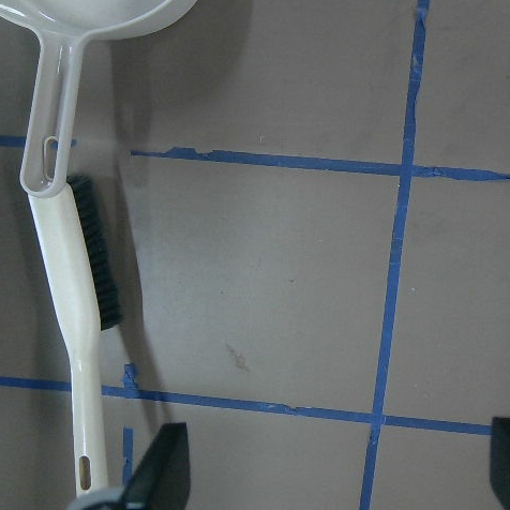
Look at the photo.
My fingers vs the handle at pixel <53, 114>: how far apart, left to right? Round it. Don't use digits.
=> twenty centimetres to the left
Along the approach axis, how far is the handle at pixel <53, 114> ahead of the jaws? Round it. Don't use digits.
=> twenty-four centimetres
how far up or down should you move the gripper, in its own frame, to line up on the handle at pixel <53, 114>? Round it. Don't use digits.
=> fourteen centimetres up
